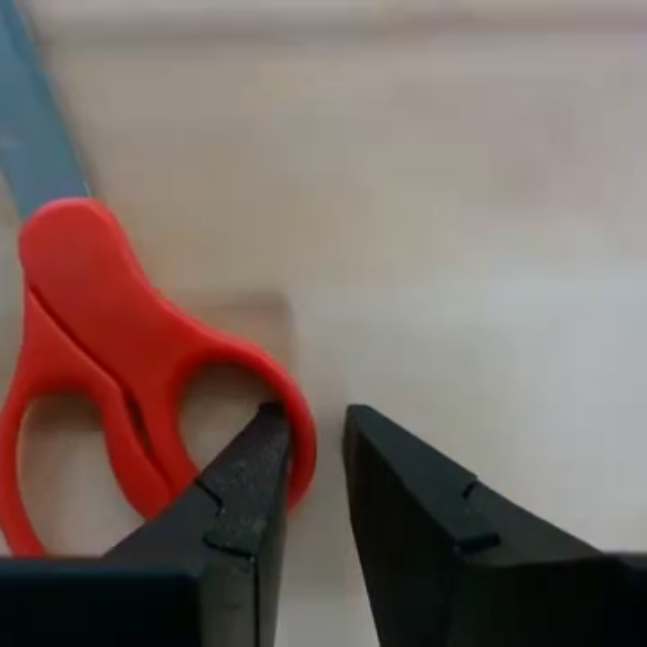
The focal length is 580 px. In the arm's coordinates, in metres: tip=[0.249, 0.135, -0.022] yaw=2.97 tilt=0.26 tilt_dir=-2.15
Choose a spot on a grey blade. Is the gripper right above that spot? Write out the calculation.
Grey blade: at (33, 130)
Where the gripper would land: (317, 430)
Error right in the image ≈ -0.051 m
Error up in the image ≈ 0.055 m
Image right, in the arm's axes = (cos(yaw), sin(yaw)) = (cos(2.97), sin(2.97)) = (-0.985, 0.171)
Image up, in the arm's axes = (-sin(yaw), cos(yaw)) = (-0.171, -0.985)
Move = error right * image right + error up * image up = -0.051 * (-0.985, 0.171) + 0.055 * (-0.171, -0.985) = (0.041, -0.063) m
Target = tip + move = (0.249, 0.135) + (0.041, -0.063) = (0.290, 0.072) m
Distance to move = sqrt(0.041^2 + (-0.063)^2) = 0.075 m
Lined up (within 0.02 m)? 0.075 >= 0.02, so no
